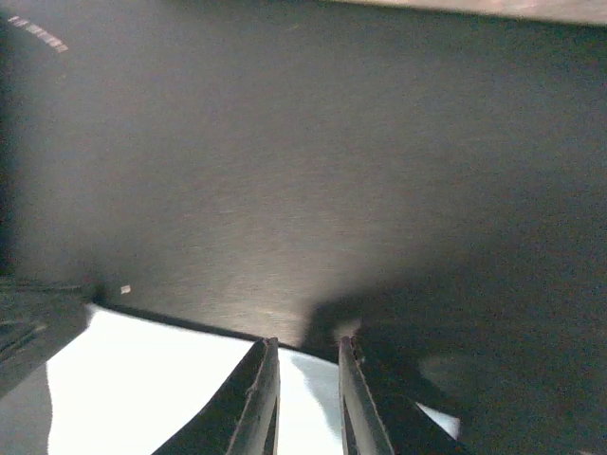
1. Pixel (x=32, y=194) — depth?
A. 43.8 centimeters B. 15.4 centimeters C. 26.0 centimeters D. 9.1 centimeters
B. 15.4 centimeters
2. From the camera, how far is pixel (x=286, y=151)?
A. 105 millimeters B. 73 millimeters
A. 105 millimeters
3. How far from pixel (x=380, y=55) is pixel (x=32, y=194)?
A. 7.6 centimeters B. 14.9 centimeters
B. 14.9 centimeters
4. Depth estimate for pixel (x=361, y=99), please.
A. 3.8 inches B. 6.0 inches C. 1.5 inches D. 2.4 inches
A. 3.8 inches
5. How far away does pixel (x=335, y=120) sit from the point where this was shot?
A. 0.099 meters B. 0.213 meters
A. 0.099 meters
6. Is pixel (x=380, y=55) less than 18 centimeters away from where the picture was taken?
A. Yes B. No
A. Yes
